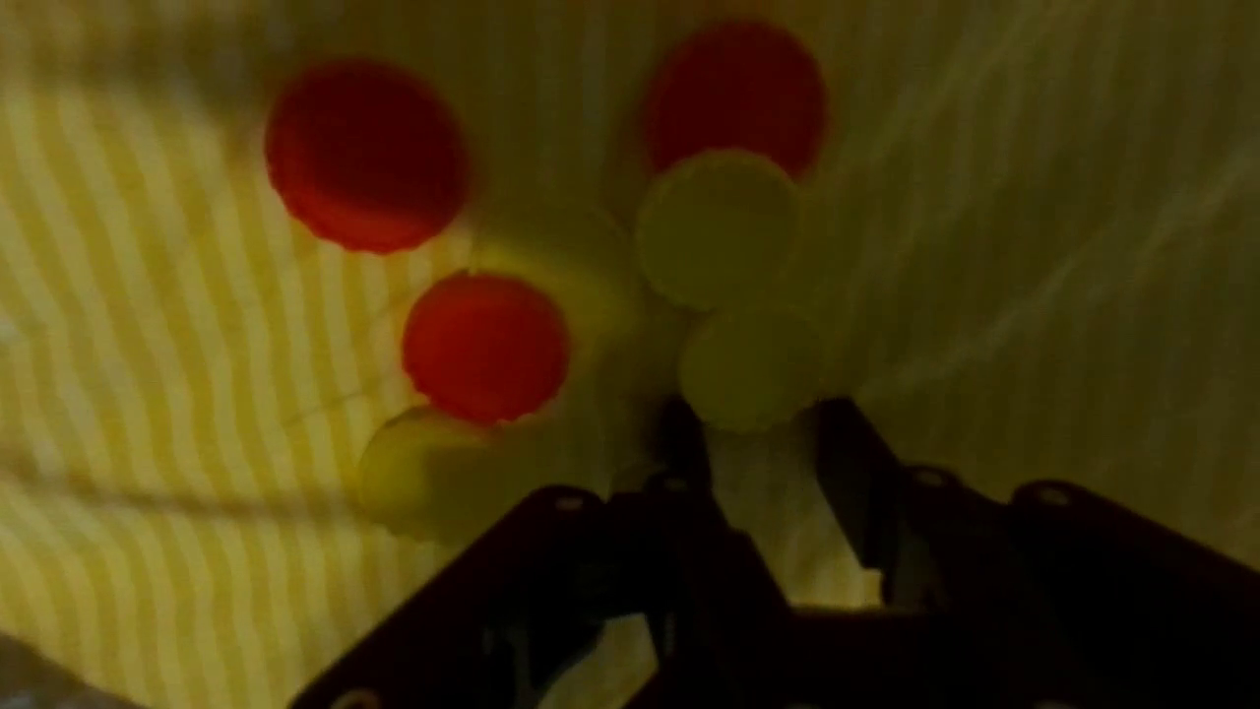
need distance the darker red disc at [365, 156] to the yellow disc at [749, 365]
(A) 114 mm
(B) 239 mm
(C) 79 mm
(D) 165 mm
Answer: C
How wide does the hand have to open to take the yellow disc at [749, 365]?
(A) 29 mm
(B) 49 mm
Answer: A
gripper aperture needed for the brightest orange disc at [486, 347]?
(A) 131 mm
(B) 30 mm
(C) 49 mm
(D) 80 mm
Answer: B
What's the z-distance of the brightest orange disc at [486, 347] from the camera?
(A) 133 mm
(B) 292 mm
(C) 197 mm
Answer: A
